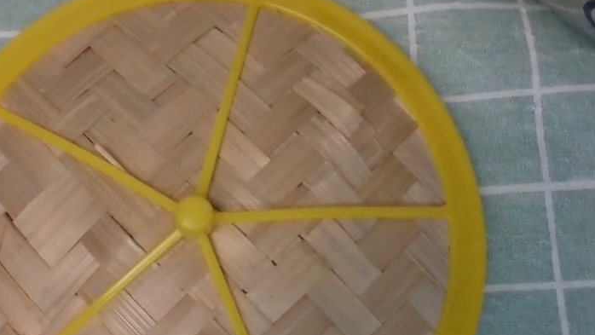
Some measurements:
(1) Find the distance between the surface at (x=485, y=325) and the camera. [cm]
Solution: About 31 centimetres
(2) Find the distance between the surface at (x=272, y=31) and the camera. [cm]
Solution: About 31 centimetres
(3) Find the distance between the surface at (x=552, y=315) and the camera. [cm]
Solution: About 31 centimetres
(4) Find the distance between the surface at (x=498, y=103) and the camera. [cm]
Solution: About 33 centimetres
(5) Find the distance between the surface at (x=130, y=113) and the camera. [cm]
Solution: About 29 centimetres
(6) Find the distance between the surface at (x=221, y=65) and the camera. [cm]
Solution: About 30 centimetres
